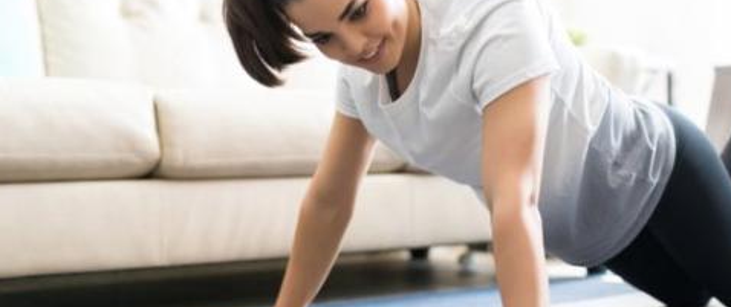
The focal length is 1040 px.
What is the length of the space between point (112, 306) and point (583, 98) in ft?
3.98

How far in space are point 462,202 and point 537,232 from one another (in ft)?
4.09

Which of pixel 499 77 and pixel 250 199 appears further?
pixel 250 199

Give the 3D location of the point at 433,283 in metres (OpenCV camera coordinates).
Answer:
(0.16, 0.30, 2.40)

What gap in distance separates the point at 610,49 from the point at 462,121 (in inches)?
51.3

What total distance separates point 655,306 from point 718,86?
1.05 m

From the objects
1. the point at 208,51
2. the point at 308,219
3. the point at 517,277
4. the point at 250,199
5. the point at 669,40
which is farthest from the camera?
the point at 669,40

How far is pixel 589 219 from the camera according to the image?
1441 millimetres

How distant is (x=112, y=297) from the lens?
7.58 feet

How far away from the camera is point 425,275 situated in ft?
8.51

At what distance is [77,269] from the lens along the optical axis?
176 centimetres

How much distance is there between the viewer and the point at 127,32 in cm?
254

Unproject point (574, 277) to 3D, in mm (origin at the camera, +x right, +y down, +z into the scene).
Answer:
(498, 296, 2458)

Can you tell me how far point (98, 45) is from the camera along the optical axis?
8.11 feet

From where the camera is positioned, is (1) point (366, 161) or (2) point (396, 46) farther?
(1) point (366, 161)

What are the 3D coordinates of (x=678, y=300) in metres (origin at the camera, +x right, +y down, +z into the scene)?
(0.52, 0.25, 1.72)

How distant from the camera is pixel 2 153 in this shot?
1666 mm

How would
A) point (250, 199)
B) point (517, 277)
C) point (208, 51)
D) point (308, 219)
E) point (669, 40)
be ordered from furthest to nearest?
point (669, 40) > point (208, 51) > point (250, 199) > point (308, 219) > point (517, 277)

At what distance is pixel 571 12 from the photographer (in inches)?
153

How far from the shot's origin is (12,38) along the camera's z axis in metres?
2.30

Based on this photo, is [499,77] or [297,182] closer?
[499,77]

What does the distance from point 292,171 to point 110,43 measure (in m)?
0.75

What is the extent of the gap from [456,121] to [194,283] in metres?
1.46
